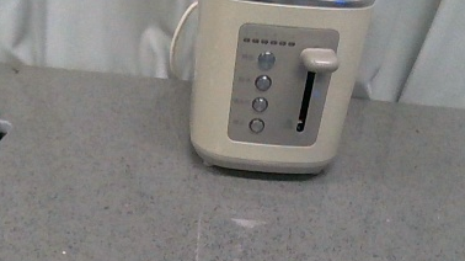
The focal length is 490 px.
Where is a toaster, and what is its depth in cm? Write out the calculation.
Position in the image: (283, 16)
Opposite edges: (196, 53), (356, 69)
Apparent size = sqrt((356 - 196)**2 + (69 - 53)**2) = 161 px
Real size ~ 14.3 cm
Depth = focal length * real size / apparent size = 490 * 14.3 / 161 = 43.5 cm
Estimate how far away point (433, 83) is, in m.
0.672
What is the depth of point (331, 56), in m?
0.399
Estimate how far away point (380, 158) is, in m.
0.556
